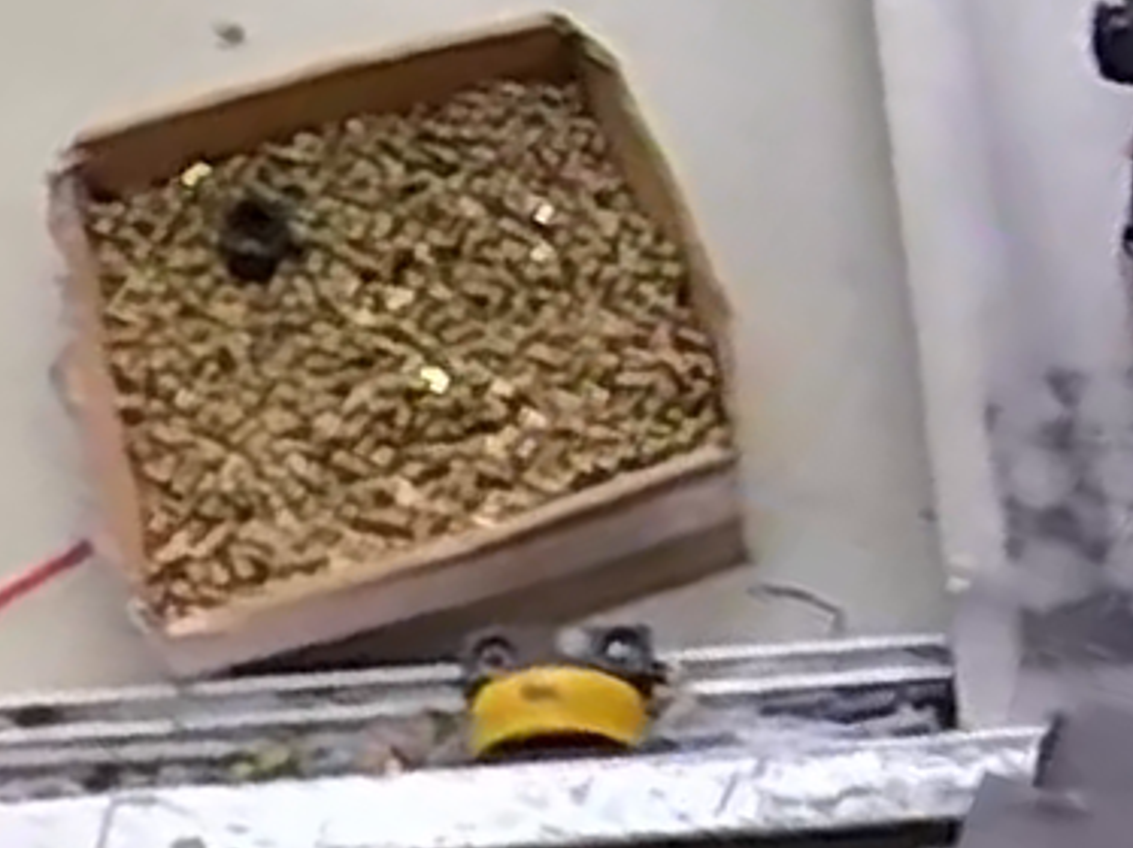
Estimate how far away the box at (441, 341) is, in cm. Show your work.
Opposite edges: (72, 420), (718, 275)
Real span ≈ 21.6 cm
Apparent span = √((718 - 72)² + (420 - 275)²) = 662 px
Focal length ≈ 2150 px
Depth = focal length × real span / apparent span = 2150 × 21.6 / 662 = 70.2 cm
